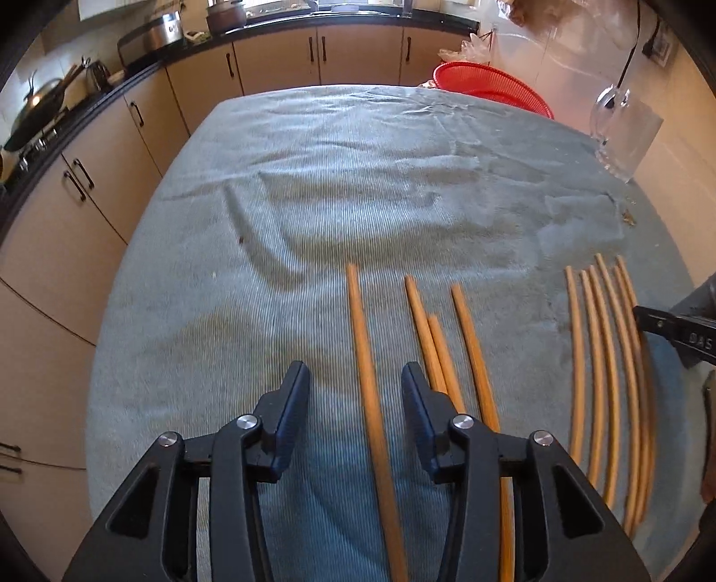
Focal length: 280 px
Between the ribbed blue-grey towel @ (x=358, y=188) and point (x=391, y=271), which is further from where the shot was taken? The ribbed blue-grey towel @ (x=358, y=188).
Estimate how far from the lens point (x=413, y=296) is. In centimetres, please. 14.3 cm.
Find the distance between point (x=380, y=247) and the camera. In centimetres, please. 16.2 cm.
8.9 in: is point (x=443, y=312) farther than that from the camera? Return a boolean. False
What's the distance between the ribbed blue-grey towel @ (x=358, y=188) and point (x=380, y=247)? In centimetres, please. 5.6 cm.
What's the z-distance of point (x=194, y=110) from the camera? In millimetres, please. 954 mm.
